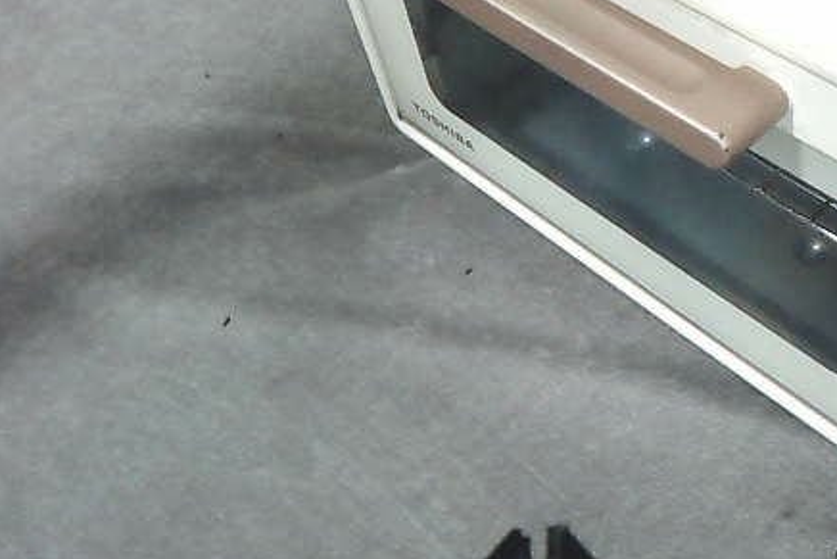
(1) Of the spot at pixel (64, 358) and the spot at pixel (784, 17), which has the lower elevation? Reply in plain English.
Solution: The spot at pixel (64, 358) is lower.
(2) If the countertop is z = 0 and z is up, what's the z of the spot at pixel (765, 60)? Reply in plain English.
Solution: It's 19.7 centimetres up.
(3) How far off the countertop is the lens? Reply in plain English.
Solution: It's 36.6 centimetres up.
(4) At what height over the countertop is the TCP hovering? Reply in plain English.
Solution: I'd estimate 24.4 centimetres.
